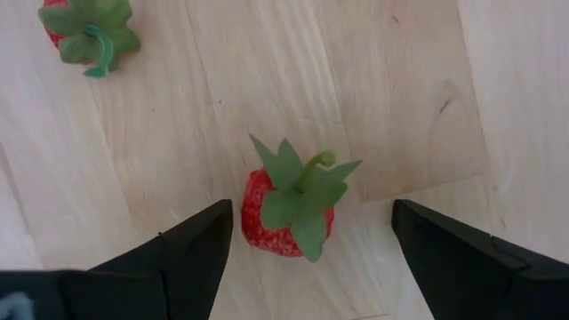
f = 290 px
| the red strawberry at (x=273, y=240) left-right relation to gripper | left |
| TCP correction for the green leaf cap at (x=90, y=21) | left: 3 inches, up: 3 inches |
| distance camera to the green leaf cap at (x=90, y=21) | 4 inches |
